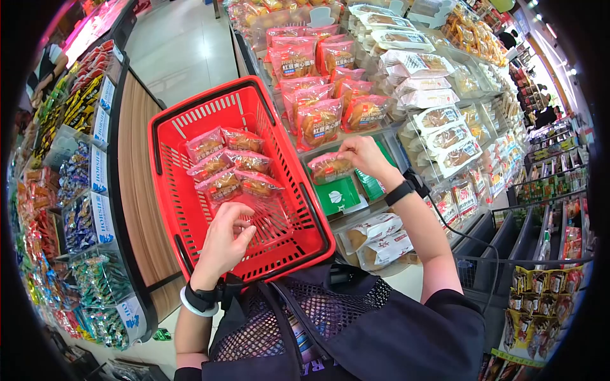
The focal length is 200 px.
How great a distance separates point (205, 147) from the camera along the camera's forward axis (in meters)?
0.531

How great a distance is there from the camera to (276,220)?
24.44 inches

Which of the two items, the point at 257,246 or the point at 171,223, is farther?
the point at 257,246

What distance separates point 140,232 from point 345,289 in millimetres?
831

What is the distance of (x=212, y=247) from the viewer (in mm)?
248

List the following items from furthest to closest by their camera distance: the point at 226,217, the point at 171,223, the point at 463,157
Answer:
the point at 463,157 → the point at 171,223 → the point at 226,217

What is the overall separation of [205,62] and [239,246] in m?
1.849

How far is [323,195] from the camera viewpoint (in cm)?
53.6

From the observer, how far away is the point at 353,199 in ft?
1.796

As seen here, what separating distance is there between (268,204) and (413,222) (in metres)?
0.439

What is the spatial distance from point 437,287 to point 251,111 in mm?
621

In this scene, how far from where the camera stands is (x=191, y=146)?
0.504 metres

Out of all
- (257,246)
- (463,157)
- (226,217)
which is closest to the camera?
(226,217)

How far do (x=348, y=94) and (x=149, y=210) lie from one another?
988 millimetres

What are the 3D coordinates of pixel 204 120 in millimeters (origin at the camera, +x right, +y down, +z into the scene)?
(-278, -183, 470)

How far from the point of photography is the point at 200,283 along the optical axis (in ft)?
0.745

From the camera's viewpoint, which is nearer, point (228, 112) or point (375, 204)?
point (228, 112)

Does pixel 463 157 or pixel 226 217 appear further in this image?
pixel 463 157

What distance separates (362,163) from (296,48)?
0.366m

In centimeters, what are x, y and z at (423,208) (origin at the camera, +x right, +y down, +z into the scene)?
(21.2, 3.8, 30.2)

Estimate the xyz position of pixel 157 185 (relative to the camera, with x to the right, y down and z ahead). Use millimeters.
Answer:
(-325, -1, 342)

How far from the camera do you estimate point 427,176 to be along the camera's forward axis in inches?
18.60

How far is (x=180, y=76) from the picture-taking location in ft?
4.262
